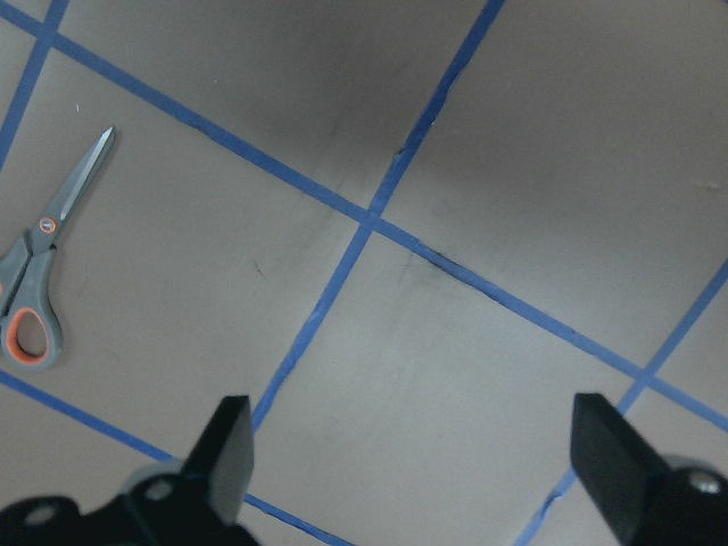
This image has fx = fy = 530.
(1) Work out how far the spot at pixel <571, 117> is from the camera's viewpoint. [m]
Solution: 0.351 m
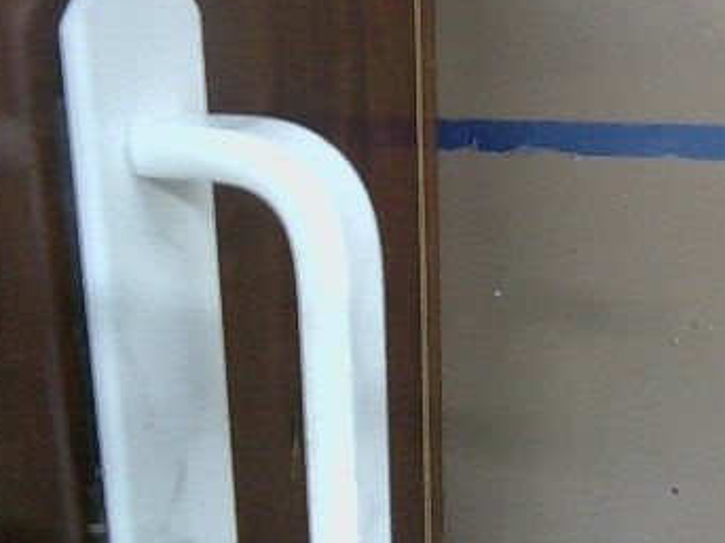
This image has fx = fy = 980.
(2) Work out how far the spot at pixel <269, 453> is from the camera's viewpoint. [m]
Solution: 0.187 m
